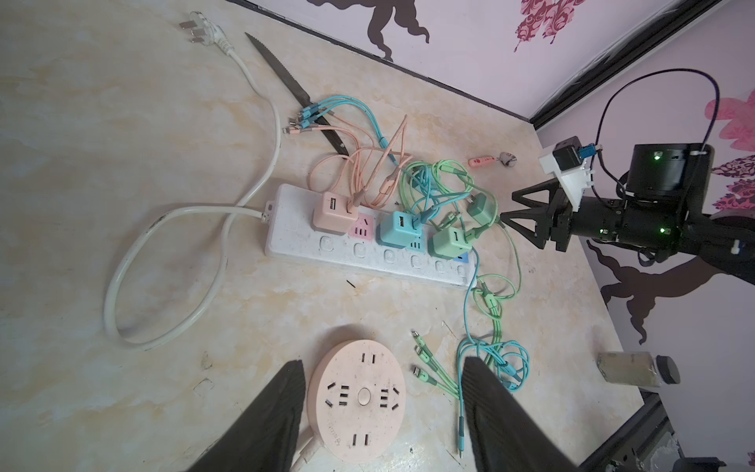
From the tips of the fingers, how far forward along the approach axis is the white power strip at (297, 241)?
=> I'd say 18.6 cm.
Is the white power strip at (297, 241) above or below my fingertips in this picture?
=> The white power strip at (297, 241) appears above the fingertips in the picture.
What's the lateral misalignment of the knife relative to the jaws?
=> Roughly 14.8 cm to the left for the knife.
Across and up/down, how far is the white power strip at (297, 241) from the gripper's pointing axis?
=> The gripper should go 9.0 cm to the left and 5.5 cm down.
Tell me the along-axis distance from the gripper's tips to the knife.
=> 38.1 cm from the fingertips.
